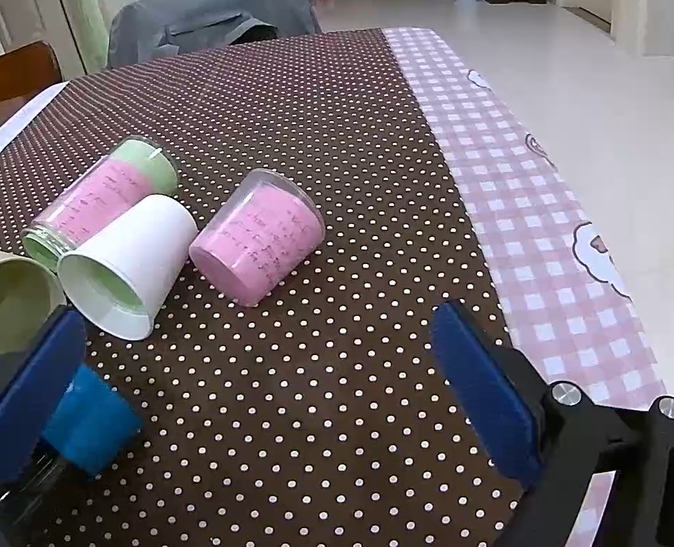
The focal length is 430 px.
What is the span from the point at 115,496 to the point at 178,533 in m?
0.042

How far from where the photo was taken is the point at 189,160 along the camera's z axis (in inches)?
16.11

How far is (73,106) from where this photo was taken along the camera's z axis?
56.2 centimetres

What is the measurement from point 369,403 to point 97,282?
0.638 ft

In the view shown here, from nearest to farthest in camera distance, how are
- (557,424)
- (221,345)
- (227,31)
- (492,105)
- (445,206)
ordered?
1. (557,424)
2. (221,345)
3. (445,206)
4. (492,105)
5. (227,31)

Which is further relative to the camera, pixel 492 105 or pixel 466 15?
pixel 466 15

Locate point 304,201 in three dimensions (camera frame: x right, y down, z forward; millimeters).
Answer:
(-19, -44, 260)

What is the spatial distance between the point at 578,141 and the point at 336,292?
5.777ft

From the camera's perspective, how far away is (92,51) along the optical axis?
189.2cm

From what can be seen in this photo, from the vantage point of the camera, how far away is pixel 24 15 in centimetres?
157.2

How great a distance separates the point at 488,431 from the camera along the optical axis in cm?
9.0

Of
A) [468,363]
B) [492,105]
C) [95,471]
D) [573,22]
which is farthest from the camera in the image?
[573,22]

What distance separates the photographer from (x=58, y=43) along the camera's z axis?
1777 mm

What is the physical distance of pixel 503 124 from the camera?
40.1 cm

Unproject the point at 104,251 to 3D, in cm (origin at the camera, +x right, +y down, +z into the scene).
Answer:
(-13.3, -0.9, 22.5)

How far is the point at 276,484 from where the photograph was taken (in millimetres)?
199

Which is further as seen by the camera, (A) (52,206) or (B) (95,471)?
(A) (52,206)

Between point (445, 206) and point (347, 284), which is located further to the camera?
point (445, 206)

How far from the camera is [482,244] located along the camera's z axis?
29.8cm

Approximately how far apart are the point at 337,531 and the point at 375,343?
0.111 metres

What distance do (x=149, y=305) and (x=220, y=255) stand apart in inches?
2.04

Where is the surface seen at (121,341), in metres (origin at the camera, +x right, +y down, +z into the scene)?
(-0.140, 0.051, 0.263)

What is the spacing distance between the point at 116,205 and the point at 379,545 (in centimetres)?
27.9
